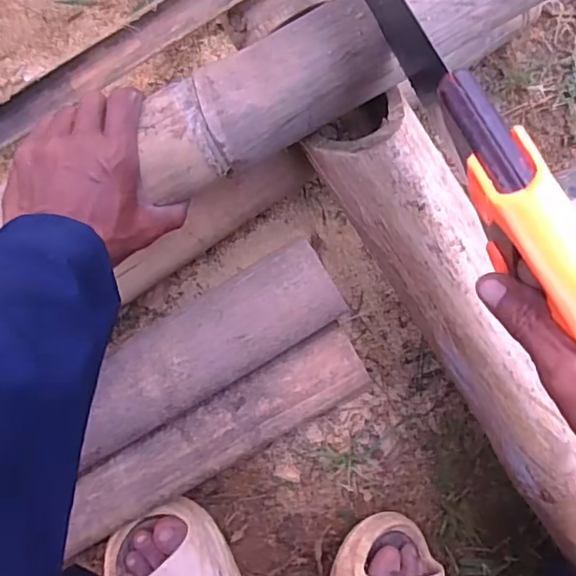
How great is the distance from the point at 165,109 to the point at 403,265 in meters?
0.21

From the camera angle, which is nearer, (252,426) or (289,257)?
(289,257)

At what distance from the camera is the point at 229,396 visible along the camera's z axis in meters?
0.49

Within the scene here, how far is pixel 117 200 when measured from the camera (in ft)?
1.23

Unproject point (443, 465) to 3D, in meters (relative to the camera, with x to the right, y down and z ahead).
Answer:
(0.154, 0.174, 0.556)

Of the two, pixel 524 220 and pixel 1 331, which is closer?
pixel 524 220

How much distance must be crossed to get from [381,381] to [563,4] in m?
0.44

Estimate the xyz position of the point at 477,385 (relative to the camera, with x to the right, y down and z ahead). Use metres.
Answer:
(0.149, 0.076, 0.440)

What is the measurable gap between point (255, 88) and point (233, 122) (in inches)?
1.10

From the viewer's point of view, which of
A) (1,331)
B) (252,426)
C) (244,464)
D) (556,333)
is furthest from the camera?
(244,464)

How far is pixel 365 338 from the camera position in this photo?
556 millimetres

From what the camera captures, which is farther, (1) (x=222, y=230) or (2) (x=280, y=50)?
(1) (x=222, y=230)

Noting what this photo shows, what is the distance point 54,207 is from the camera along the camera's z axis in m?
0.36

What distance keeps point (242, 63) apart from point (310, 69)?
48mm

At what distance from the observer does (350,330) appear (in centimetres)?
55.5

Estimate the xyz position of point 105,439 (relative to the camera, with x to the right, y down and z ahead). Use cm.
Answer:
(-14.2, 11.8, 44.5)

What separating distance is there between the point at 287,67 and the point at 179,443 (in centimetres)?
31.7

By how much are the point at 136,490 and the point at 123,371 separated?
0.391ft

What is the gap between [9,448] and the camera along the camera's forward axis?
259mm

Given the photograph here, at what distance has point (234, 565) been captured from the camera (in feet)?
1.82

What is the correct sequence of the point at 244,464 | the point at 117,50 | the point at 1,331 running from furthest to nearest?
the point at 244,464, the point at 117,50, the point at 1,331

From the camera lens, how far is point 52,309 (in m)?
0.32

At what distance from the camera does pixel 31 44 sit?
0.57m
